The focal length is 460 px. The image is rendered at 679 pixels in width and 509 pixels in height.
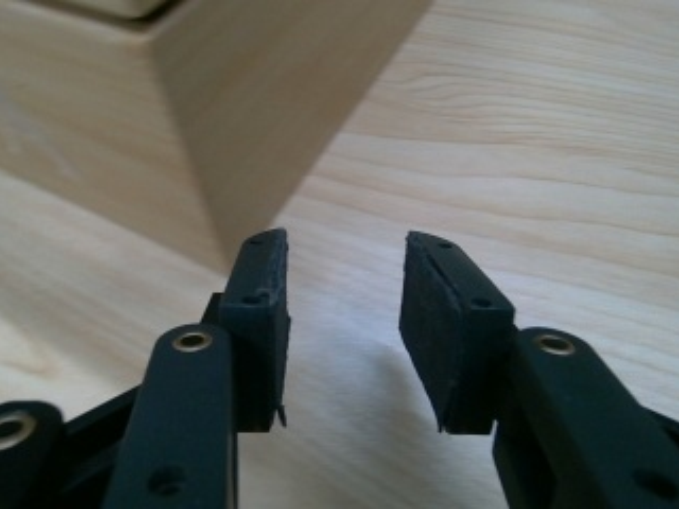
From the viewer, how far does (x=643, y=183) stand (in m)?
0.155

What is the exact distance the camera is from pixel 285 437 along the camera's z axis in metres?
0.109

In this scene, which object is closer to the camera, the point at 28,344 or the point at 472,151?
the point at 28,344

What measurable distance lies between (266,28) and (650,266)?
0.405ft

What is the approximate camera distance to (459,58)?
0.194m

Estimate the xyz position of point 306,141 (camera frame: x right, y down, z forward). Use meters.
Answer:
(-0.011, -0.036, 0.148)

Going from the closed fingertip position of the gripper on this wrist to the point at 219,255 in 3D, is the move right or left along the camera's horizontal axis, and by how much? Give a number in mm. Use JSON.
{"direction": "left", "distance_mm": 35}

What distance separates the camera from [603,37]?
0.201 meters

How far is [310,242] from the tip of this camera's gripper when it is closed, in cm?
3.3

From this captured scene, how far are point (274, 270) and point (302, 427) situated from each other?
4.9cm

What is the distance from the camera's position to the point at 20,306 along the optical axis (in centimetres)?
12.8

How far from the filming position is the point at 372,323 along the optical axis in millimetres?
127

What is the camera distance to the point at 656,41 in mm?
199

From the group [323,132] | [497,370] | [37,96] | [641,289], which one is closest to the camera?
[497,370]

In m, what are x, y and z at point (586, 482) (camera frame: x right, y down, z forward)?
(0.026, 0.024, 0.050)

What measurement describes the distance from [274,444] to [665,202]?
13.9 cm

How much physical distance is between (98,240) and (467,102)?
141 mm

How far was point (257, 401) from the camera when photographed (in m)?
0.076

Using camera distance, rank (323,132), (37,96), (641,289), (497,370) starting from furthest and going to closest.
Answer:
(323,132), (641,289), (37,96), (497,370)

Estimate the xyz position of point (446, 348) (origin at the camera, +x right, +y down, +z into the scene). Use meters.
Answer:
(0.018, 0.016, 0.078)

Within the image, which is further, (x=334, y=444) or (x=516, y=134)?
(x=516, y=134)

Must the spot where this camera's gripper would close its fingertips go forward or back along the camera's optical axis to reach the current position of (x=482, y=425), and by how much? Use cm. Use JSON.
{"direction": "back", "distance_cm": 3.4}

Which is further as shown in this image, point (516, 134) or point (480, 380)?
point (516, 134)

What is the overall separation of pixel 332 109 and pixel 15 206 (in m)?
0.113

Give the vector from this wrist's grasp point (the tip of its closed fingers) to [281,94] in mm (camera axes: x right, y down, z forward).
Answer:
(-17, -49, 10)

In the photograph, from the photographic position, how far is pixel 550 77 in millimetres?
187

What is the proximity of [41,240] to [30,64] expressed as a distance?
0.215 ft
